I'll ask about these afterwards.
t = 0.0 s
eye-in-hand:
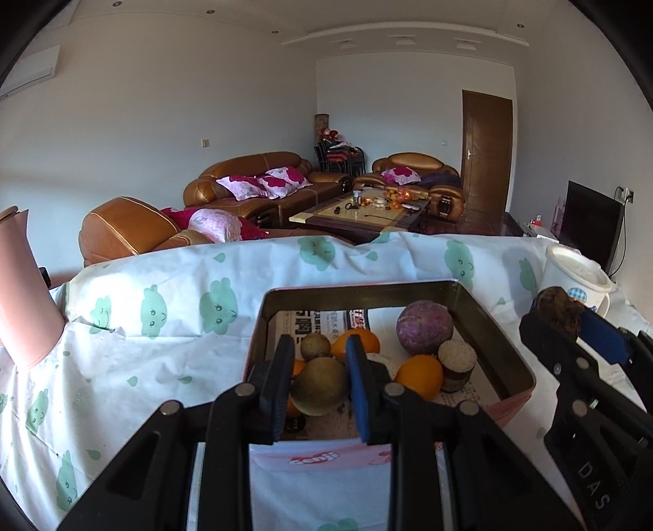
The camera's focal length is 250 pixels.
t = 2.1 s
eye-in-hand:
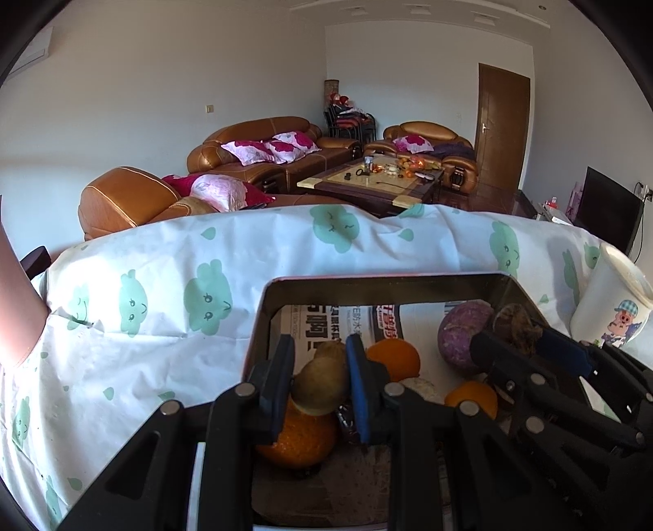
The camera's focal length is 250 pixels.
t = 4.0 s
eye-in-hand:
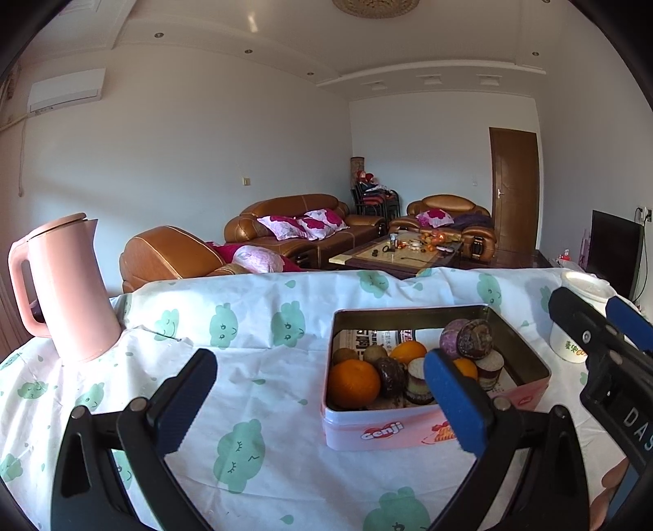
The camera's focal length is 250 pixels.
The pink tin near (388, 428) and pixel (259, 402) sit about 125 millimeters from each other.
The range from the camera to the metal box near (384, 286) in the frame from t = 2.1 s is 178 millimeters.
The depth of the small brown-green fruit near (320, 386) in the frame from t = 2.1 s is 95 millimeters.
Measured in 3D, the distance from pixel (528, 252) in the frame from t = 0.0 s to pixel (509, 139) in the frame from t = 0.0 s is 4395 millimeters.
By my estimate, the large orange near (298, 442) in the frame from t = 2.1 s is 96 millimeters from the camera.
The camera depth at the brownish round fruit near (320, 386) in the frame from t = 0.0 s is 95 millimeters.
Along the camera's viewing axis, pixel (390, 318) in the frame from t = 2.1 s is 191 millimeters out.
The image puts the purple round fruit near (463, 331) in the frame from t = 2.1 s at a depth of 130 millimeters.
